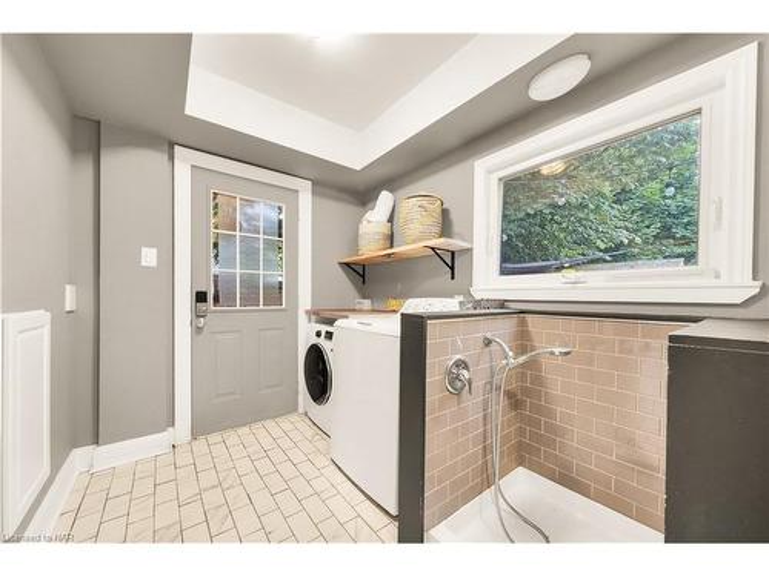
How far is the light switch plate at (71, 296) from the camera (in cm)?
155.1
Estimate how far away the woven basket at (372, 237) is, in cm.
241.0
